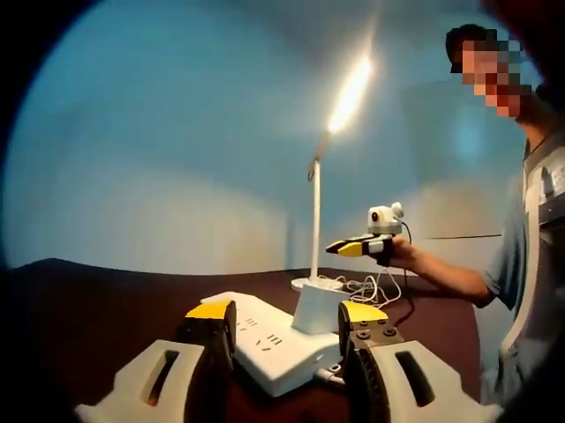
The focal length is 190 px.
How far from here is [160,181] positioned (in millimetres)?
481

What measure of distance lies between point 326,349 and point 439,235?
694mm

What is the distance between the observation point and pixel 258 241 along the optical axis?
0.729 m

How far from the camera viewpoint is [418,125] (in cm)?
61.8

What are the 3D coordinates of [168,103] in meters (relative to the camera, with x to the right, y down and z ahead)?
(-0.429, -0.408, 0.475)

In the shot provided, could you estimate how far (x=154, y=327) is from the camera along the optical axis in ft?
0.574

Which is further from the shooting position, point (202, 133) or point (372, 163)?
point (372, 163)

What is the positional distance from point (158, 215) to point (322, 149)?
0.554 metres

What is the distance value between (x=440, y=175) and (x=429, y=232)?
23.6 centimetres

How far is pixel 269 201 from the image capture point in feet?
2.548

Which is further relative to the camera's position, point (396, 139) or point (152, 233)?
point (396, 139)

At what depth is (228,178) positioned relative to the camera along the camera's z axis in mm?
651

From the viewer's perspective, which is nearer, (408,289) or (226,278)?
(408,289)

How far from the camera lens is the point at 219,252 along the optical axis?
61.5 centimetres

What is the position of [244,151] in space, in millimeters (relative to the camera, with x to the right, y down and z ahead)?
(-171, -263, 701)

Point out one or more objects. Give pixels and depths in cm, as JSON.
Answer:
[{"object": "white power strip", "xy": [265, 344], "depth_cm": 14.8}, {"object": "white desk lamp", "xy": [316, 219], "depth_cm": 55.9}]

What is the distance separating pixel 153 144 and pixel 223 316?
62.0 centimetres

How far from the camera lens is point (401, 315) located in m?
0.265
